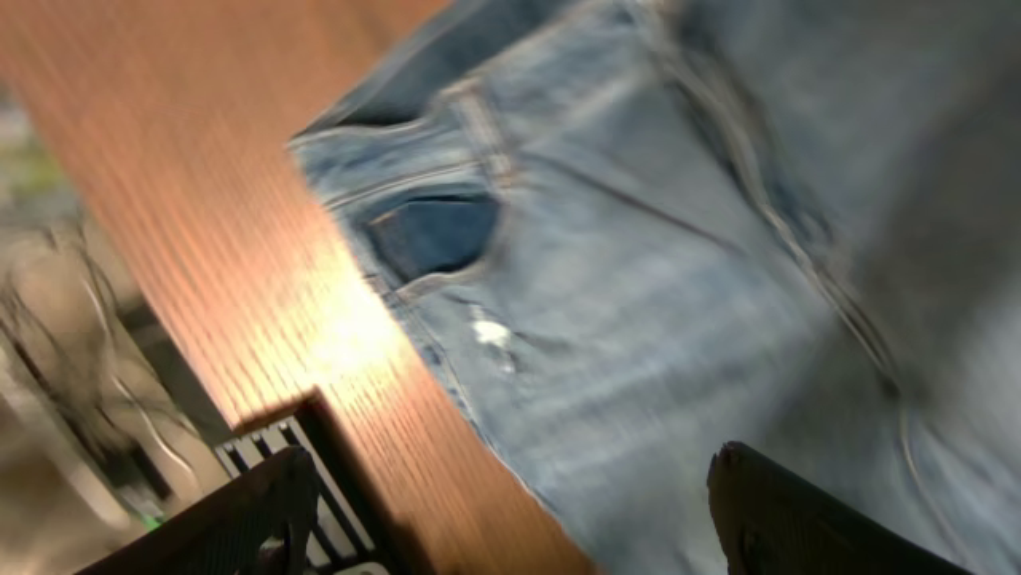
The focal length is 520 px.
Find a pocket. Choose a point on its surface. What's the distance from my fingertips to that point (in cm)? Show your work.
Where the fingertips would meet: pixel (509, 472), depth ~ 9.5 cm
Pocket: pixel (431, 232), depth ~ 28.5 cm
Forward = object depth - fingertip depth = 28.5 - 9.5 = 19.0 cm
Right of the fingertips ~ -4.5 cm
Down from the fingertips ~ -6.4 cm
Total distance = sqrt(forward**2 + right**2 + down**2) = sqrt(19.0**2 + (-4.5)**2 + (-6.4)**2) = 20.5 cm
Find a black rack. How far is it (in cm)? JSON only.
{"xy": [327, 478], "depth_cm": 31.9}
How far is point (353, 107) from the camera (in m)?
0.268
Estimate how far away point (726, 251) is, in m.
0.279
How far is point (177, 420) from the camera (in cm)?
122.8
